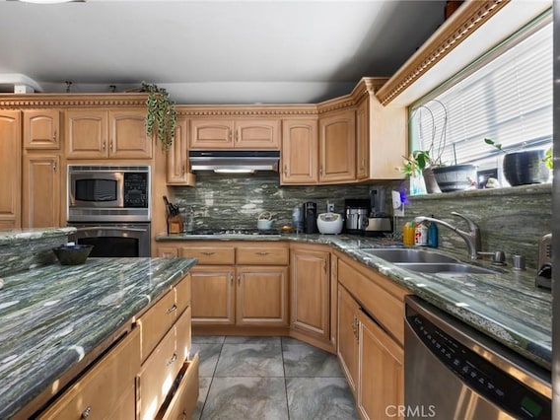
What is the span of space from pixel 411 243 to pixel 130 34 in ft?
9.14

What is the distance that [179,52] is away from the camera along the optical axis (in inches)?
102

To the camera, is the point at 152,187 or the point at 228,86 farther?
the point at 228,86

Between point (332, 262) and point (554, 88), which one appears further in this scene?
point (332, 262)

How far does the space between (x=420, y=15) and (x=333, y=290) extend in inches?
84.4

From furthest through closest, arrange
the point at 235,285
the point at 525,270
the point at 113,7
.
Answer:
1. the point at 235,285
2. the point at 113,7
3. the point at 525,270

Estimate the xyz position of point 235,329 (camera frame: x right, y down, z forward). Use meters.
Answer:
(-0.43, 1.15, 2.71)

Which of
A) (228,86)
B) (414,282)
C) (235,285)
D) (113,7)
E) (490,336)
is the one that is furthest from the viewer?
(228,86)

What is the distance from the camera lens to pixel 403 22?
2192 millimetres

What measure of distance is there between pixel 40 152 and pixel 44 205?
1.78 feet

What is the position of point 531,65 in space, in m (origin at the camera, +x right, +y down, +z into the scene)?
(1.25, -0.72, 1.49)

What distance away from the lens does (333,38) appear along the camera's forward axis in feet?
7.84

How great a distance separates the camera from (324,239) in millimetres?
2521

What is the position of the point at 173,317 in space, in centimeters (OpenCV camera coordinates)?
(-49, 49, 128)

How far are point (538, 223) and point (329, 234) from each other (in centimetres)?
176

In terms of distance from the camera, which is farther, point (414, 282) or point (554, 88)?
point (414, 282)

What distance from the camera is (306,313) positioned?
2599 millimetres

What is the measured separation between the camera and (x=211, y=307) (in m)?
2.66

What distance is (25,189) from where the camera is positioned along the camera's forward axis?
8.99ft

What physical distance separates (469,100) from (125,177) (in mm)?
2900

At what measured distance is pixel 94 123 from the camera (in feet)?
9.09

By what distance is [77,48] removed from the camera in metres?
2.49

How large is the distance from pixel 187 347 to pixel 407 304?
116 centimetres
